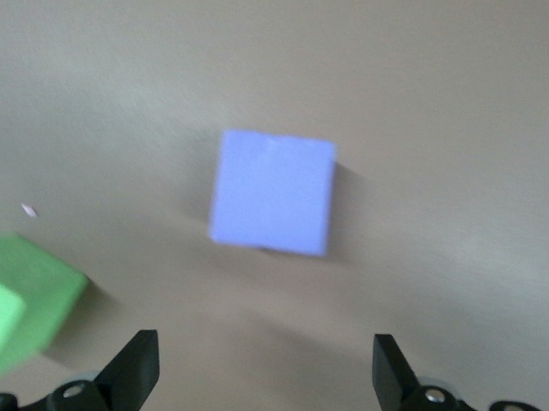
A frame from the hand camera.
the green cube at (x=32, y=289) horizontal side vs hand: left
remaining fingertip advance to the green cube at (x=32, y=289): 4.3 centimetres
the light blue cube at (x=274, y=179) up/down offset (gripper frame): 7.8 centimetres up
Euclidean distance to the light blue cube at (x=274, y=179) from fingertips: 8.5 centimetres
